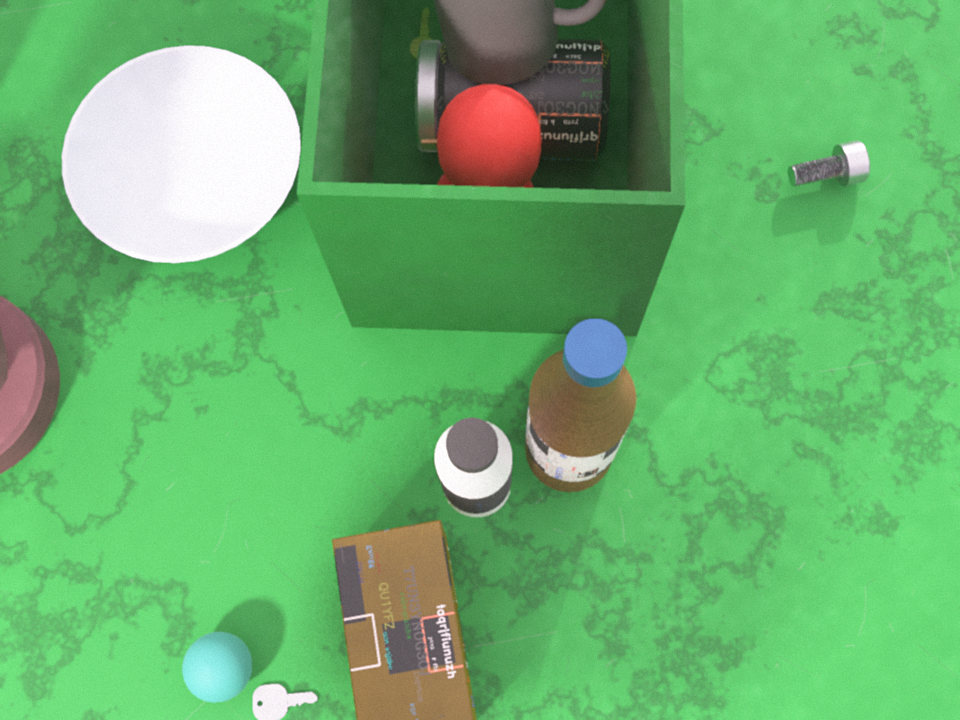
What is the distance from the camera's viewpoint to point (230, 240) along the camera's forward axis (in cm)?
79.1

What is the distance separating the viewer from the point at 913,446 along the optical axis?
29.97 inches

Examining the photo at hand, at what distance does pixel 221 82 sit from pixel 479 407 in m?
0.307

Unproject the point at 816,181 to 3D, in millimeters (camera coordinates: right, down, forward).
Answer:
(240, -127, 803)

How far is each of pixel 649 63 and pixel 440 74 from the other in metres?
0.144

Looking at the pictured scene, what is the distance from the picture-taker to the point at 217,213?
2.677 ft

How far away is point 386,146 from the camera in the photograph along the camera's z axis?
830 millimetres

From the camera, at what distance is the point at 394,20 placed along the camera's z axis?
2.822ft

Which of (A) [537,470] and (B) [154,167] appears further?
(B) [154,167]

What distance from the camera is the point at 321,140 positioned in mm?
608

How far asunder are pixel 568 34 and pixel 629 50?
0.051m

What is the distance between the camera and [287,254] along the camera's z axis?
0.810 metres

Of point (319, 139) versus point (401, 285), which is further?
point (401, 285)

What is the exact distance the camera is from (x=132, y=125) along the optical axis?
0.827 meters

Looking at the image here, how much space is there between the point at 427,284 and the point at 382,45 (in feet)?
0.809

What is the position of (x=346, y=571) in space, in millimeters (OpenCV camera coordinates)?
(-80, 126, 671)

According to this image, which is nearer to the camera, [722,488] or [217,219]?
[722,488]
